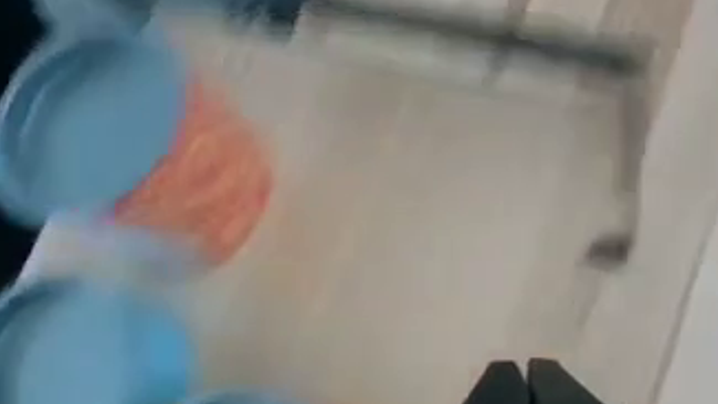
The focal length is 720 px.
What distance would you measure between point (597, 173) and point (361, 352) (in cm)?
9.3

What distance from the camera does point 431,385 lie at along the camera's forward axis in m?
0.212

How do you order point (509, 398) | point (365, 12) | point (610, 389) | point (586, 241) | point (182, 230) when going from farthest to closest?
1. point (365, 12)
2. point (610, 389)
3. point (182, 230)
4. point (586, 241)
5. point (509, 398)

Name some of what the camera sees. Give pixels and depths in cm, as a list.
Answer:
- grey tops [69,369]: 22.8 cm

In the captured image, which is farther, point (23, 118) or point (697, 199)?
point (697, 199)

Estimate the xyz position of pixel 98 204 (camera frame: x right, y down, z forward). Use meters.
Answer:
(-0.072, 0.001, 0.210)

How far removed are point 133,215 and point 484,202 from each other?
10.7 centimetres

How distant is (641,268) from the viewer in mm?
346

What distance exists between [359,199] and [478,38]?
0.708ft

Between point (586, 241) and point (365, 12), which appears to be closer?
point (586, 241)

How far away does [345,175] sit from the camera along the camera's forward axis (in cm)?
24.8

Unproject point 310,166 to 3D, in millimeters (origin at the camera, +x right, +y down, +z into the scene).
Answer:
(-16, -12, 254)

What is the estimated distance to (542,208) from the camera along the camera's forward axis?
0.221 metres

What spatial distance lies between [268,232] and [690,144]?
234 millimetres

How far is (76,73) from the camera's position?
0.766 ft

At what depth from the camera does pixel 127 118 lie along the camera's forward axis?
218 millimetres

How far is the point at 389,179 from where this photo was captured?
0.242 m

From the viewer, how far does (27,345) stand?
23.6 centimetres
